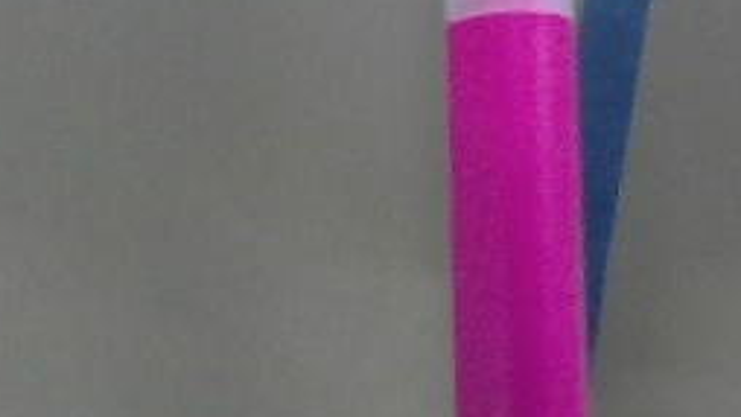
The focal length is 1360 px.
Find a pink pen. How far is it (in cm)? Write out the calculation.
Location: (520, 371)
Edges: (454, 261), (580, 256)
Size in the image = sqrt((580 - 454)^2 + (261 - 256)^2) = 126 px
True size ≈ 1.4 cm
Depth = focal length * true size / size in the image = 1360 * 1.4 / 126 = 15.1 cm
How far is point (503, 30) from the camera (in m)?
0.16
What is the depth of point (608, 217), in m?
0.20
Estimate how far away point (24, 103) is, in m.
0.20
